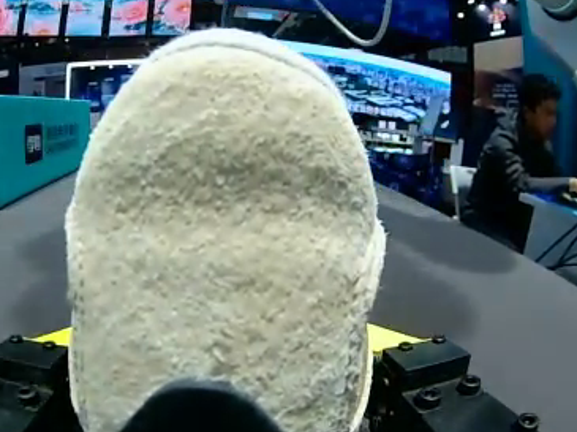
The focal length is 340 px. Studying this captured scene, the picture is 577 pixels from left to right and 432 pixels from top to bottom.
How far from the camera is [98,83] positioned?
3.976 meters

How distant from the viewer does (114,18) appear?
3780 millimetres

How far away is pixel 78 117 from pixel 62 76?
4.686 metres

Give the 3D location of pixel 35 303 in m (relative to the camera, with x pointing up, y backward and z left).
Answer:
(-0.055, -0.155, 0.150)

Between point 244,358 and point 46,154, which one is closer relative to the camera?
point 244,358

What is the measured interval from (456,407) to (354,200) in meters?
0.052

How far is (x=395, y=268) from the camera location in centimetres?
27.2

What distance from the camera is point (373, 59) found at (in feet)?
7.788

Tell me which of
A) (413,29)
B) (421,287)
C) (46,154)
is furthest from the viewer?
(413,29)

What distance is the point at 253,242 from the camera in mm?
55

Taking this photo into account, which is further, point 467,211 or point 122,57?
point 122,57

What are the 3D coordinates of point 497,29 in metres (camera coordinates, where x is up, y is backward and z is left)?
(2.320, -3.212, -2.809)

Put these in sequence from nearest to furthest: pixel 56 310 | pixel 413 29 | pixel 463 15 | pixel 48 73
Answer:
pixel 56 310
pixel 413 29
pixel 463 15
pixel 48 73

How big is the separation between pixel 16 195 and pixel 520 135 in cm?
163.5

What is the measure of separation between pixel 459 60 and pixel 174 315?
4781 millimetres

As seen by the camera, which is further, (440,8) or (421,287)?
(440,8)

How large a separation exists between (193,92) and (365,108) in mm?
2643

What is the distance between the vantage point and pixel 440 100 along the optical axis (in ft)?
7.738

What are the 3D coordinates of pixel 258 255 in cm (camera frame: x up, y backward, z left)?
(-0.7, -5.5, 0.5)

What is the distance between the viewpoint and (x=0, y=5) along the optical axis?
8.899 feet

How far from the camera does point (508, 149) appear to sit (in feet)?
3.843

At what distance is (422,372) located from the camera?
0.226 ft

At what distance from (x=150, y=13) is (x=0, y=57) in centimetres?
248.7
